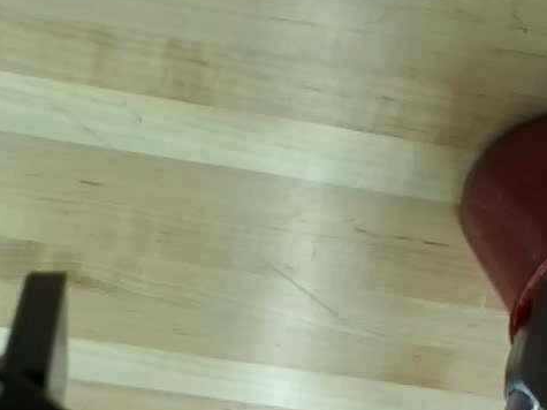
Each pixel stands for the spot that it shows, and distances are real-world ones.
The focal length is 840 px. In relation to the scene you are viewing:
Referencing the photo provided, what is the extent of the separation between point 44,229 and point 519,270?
197 mm

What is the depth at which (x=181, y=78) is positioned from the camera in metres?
0.341

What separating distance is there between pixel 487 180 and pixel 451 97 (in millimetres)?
37

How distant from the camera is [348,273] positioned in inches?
15.90

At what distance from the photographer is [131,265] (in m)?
0.386

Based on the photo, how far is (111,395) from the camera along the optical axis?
42.7 cm

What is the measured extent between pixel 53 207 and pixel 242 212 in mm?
84

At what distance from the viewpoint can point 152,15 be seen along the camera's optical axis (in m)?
0.326

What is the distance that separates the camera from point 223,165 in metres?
0.365

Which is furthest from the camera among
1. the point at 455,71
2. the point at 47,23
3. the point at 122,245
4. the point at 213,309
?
the point at 213,309

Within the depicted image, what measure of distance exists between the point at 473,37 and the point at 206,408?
22.5cm

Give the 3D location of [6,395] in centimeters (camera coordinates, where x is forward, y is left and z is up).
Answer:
(10.8, 3.5, -2.5)

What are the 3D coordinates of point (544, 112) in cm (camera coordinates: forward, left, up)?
(37.1, -11.0, 3.8)

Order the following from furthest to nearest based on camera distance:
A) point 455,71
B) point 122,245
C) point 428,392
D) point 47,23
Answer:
point 428,392
point 122,245
point 455,71
point 47,23

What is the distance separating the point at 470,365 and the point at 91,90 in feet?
0.781

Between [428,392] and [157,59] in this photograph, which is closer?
[157,59]

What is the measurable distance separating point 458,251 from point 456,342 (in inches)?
2.20

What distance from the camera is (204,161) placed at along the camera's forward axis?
1.189 feet

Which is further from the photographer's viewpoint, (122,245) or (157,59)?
(122,245)

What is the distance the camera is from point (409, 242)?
39.8cm

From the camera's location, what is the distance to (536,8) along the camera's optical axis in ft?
1.136

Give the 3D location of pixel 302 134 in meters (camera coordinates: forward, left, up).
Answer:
(0.362, -0.011, 0.030)

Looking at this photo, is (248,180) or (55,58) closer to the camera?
(55,58)
